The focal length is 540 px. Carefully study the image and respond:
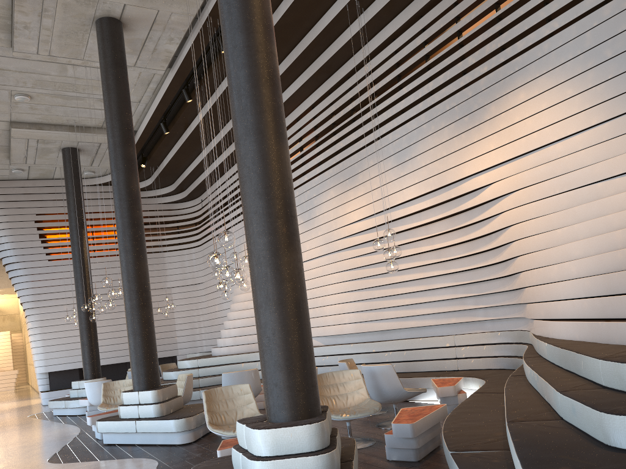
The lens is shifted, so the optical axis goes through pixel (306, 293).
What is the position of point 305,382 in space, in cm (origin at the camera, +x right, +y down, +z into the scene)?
(-1, 59, 355)

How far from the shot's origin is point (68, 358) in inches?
587

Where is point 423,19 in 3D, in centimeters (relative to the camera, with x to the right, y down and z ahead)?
(155, -362, 712)

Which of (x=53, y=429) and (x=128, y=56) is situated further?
(x=53, y=429)

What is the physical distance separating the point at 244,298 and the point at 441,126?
19.7 feet

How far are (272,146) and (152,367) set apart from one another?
4686 millimetres

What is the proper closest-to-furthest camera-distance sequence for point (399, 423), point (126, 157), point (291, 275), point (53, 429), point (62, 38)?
point (291, 275)
point (399, 423)
point (126, 157)
point (62, 38)
point (53, 429)

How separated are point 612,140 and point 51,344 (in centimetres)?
1420

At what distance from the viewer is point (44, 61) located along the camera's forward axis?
349 inches

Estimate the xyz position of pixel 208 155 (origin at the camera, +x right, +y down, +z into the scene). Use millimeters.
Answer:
(-2320, -3256, 12764)

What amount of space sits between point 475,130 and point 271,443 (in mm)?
4760

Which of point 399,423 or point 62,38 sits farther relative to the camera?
point 62,38

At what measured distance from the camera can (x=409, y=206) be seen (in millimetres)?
7610

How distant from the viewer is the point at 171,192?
50.8ft

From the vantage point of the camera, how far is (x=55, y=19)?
758 centimetres

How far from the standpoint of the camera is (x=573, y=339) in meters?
4.59

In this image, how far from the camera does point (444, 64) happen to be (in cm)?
677

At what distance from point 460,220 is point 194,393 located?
5.72 m

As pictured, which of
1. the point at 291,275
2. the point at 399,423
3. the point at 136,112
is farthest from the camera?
the point at 136,112

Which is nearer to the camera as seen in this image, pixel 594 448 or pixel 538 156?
pixel 594 448

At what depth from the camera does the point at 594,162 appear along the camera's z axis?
17.0 ft

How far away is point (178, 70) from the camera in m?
9.30

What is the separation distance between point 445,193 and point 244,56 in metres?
4.02
